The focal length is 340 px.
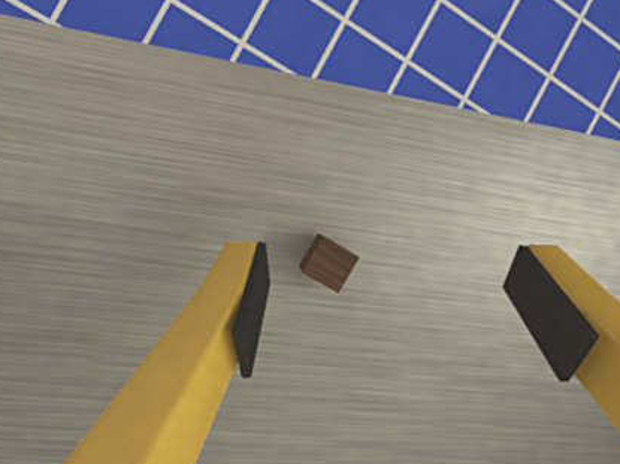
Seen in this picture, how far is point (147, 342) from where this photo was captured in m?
0.193

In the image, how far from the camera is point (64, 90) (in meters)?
0.183

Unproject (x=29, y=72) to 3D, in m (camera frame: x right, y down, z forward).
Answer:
(-0.140, -0.080, 0.181)

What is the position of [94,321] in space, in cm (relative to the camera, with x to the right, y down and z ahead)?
(-11.5, 4.8, 19.0)

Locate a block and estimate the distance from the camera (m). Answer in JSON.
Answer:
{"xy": [327, 263], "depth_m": 0.176}

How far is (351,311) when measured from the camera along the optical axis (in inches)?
8.04

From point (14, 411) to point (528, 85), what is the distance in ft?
1.137

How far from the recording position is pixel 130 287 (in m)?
0.191

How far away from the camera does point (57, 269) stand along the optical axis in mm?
187

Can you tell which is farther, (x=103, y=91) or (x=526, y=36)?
(x=526, y=36)

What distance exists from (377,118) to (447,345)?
146 millimetres

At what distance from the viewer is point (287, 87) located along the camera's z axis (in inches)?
7.63

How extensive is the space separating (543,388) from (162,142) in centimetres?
28.0

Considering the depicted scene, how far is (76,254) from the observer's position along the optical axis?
7.38 inches

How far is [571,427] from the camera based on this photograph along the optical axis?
0.224 m

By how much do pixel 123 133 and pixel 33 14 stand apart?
0.071 meters
